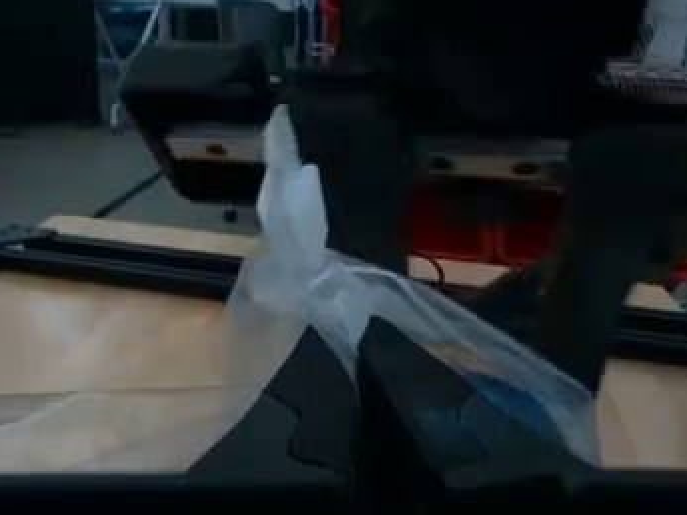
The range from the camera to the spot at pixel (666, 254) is 14.0 centimetres.
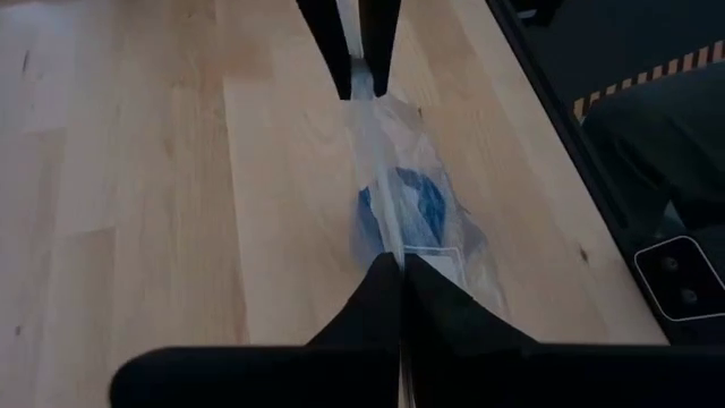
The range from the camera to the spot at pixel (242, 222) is 25.7 centimetres.
